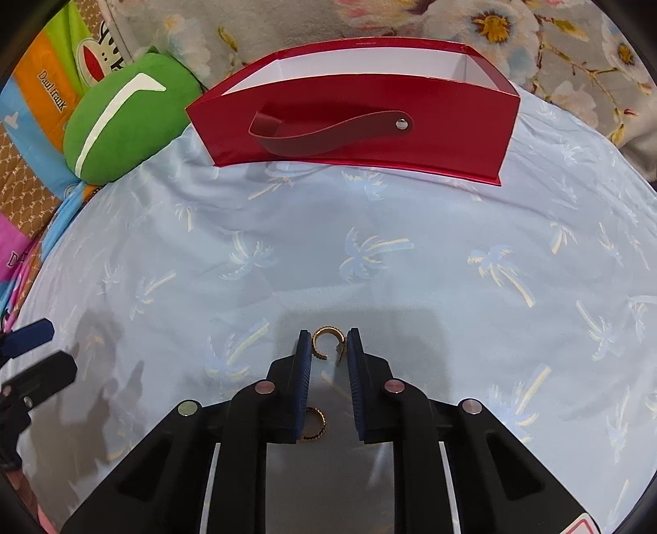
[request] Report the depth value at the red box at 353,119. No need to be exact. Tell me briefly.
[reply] Close to 17 centimetres.
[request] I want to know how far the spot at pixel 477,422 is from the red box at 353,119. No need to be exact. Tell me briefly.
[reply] About 20 centimetres, straight-line.
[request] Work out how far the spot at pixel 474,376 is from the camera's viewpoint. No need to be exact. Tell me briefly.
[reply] Looks like 11 centimetres.
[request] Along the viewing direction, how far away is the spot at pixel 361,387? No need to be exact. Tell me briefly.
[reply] 8 centimetres.
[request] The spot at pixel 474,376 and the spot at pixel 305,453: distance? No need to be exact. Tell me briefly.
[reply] Roughly 9 centimetres.
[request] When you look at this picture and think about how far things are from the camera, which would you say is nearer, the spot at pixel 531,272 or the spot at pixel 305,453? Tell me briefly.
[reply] The spot at pixel 305,453, it seems.
